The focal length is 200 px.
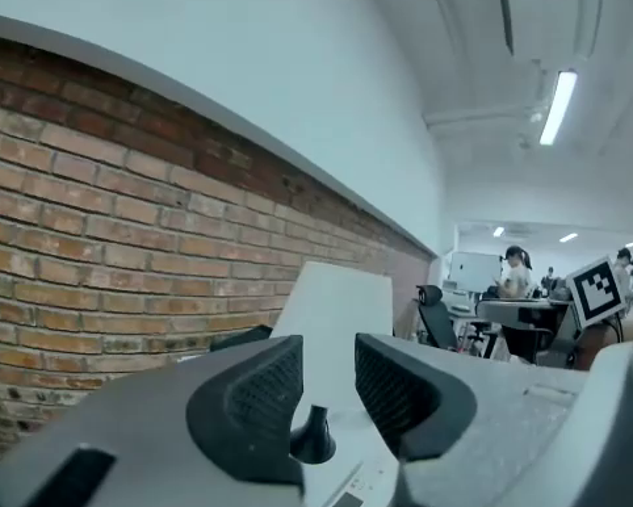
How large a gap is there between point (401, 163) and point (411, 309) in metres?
1.920

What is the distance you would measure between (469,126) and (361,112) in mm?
1863

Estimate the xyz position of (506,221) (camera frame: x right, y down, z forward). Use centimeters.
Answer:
(295.6, -44.8, 232.5)

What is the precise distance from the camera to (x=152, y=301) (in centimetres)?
45.7

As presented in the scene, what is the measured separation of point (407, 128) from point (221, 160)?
149.6 cm

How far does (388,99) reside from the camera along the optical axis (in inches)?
40.48

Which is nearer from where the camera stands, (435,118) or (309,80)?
(309,80)

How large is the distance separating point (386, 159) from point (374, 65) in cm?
61.1

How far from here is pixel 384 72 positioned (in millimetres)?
963

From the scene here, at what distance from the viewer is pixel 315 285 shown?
0.904ft

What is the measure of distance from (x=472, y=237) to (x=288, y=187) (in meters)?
4.751

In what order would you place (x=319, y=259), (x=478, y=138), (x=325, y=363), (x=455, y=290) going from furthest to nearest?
1. (x=455, y=290)
2. (x=478, y=138)
3. (x=319, y=259)
4. (x=325, y=363)

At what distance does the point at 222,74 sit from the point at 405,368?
62.3 cm

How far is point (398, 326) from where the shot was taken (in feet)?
6.774

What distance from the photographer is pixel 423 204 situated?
5.961ft

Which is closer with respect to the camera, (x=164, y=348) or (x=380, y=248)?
(x=164, y=348)

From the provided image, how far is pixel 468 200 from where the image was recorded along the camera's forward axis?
267.2cm

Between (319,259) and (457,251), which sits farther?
(457,251)

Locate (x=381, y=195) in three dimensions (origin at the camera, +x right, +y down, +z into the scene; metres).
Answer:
(0.369, -0.331, 1.062)

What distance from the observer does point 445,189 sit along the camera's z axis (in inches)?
112.90

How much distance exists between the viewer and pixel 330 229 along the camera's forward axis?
97.2 cm

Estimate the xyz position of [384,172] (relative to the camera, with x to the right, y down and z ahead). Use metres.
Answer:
(0.393, -0.470, 1.061)

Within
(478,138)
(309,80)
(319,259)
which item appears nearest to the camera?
(309,80)
